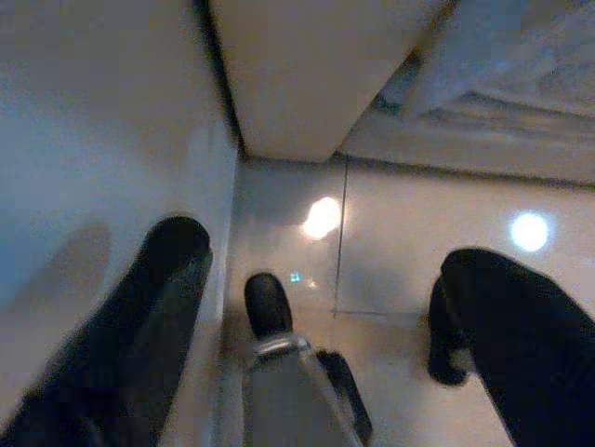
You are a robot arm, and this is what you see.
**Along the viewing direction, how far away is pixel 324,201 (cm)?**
64.1 centimeters

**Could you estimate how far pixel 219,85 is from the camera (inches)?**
13.9 inches

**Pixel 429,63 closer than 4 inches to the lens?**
No

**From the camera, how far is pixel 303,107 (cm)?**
36.5 centimeters

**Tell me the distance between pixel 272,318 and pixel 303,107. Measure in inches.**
14.1 inches

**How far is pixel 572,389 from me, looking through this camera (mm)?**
61 millimeters

